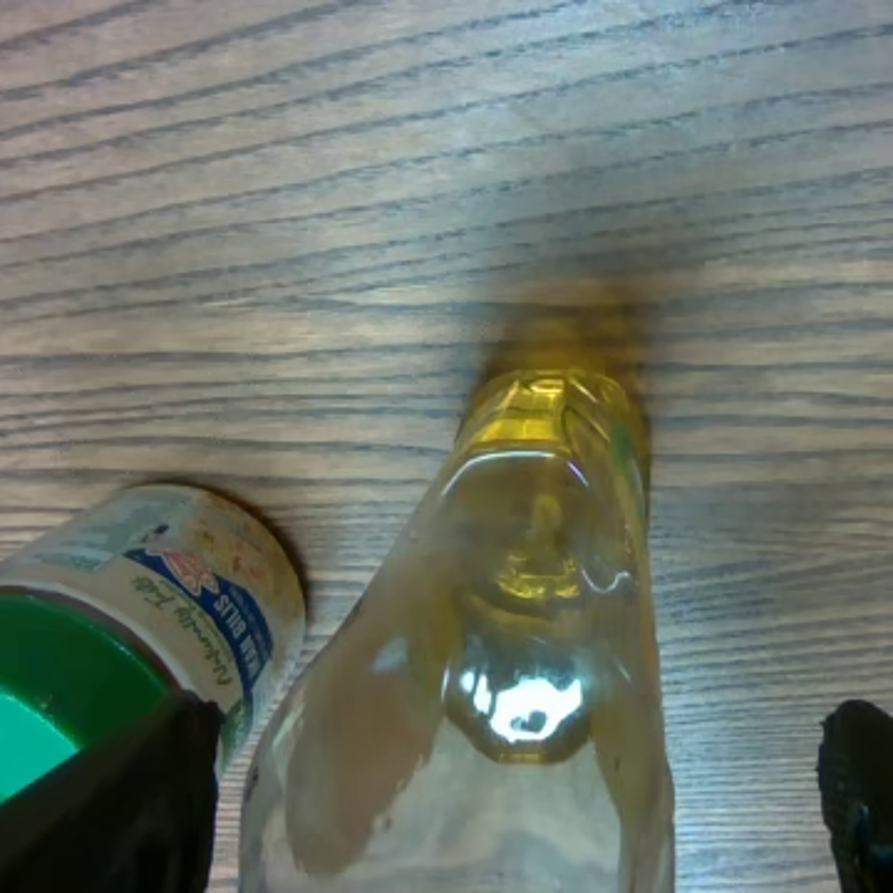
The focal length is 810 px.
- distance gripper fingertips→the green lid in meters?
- around 0.094 m
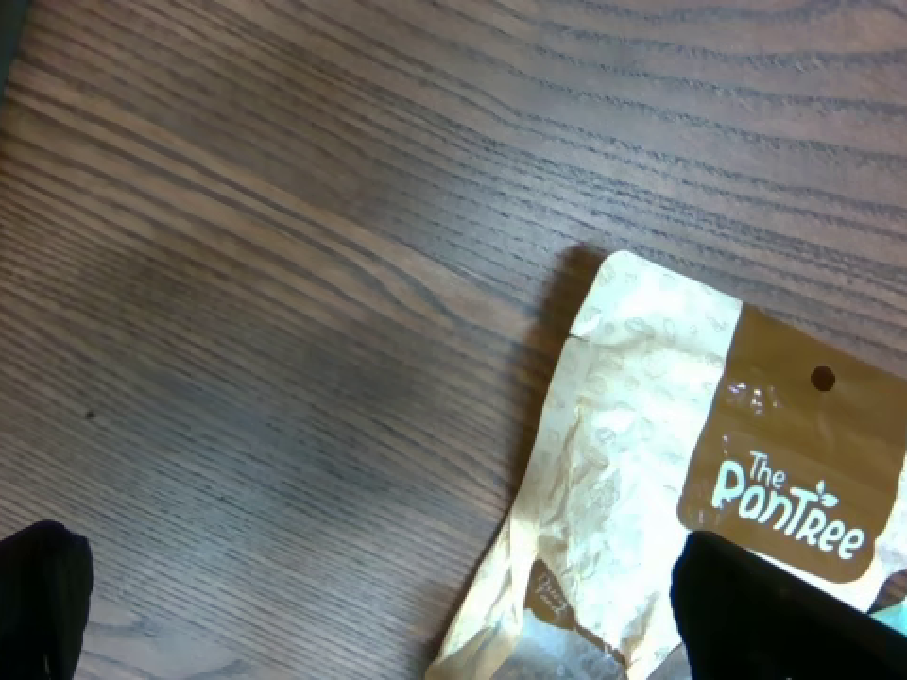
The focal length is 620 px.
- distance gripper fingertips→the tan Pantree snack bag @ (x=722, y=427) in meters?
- around 0.126 m
